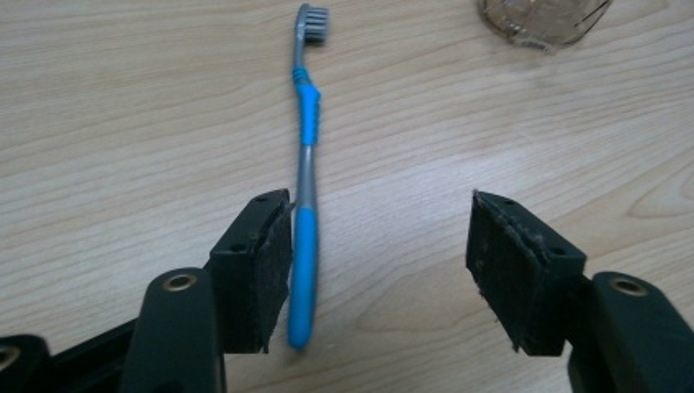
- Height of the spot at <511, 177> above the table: 0.0 centimeters
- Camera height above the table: 13.0 centimeters
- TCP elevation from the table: 2.9 centimeters
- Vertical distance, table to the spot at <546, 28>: 2.2 centimeters
